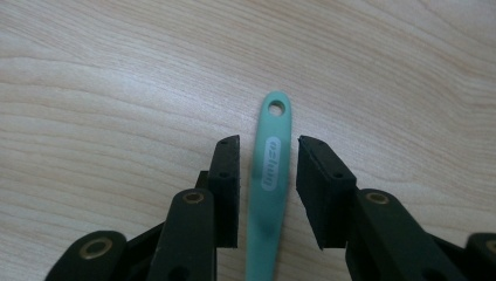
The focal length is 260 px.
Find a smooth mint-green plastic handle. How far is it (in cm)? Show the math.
Location: (269, 178)
Edges: (251, 185), (287, 188)
Size in the image = sqrt((287 - 251)^2 + (188 - 185)^2) = 36 px
Real size ≈ 1.4 cm
Distance from the camera = focal length * real size / size in the image = 260 * 1.4 / 36 = 10.1 cm
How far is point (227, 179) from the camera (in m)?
0.072
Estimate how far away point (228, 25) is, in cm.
13.0
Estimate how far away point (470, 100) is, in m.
0.127
